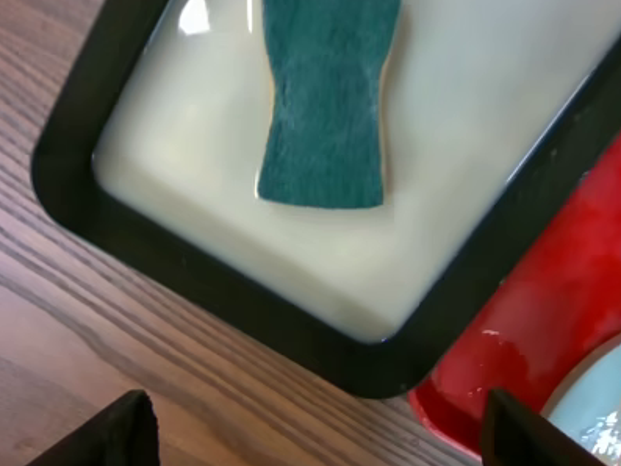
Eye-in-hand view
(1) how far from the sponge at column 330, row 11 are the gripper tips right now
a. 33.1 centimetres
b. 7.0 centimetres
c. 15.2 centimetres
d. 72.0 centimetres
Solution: c.
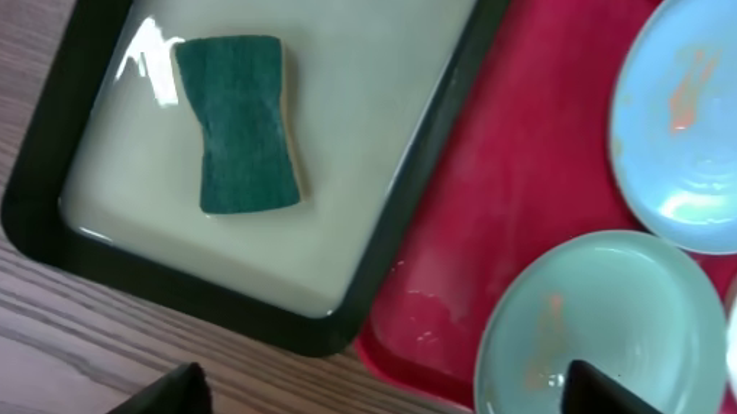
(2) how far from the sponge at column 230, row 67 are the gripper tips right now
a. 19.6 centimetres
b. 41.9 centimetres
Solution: a.
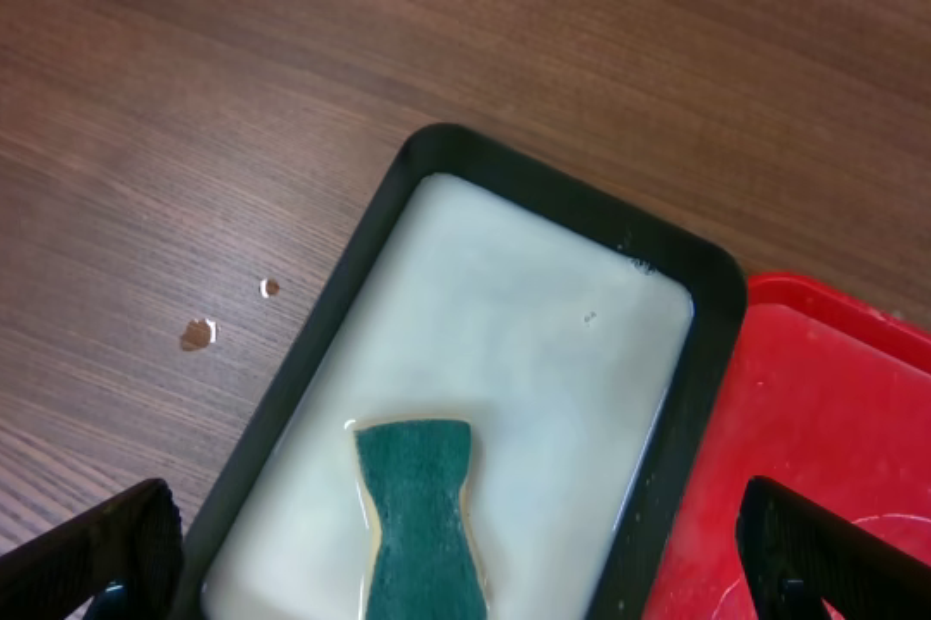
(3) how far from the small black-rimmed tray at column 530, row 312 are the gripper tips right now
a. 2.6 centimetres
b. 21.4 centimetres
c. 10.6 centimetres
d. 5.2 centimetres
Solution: b.
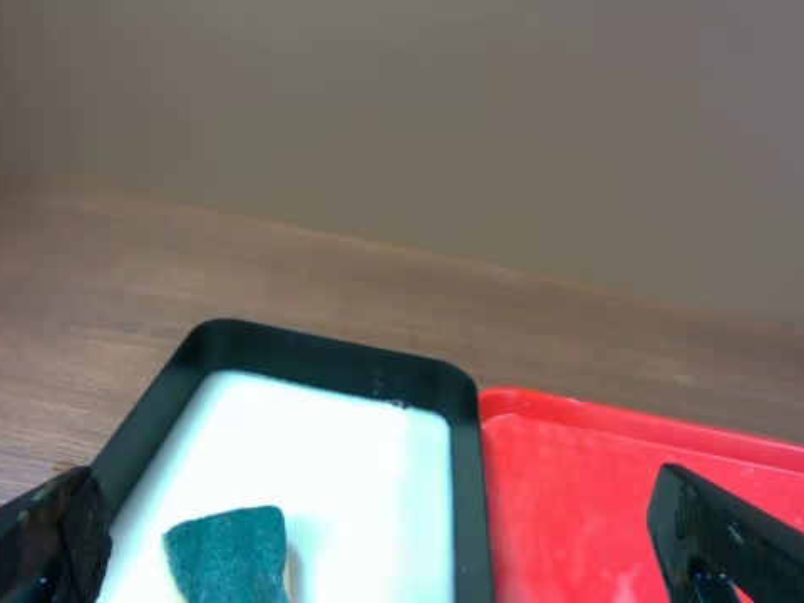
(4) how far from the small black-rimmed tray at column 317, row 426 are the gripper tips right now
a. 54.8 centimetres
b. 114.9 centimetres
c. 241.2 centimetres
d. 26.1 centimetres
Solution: d.
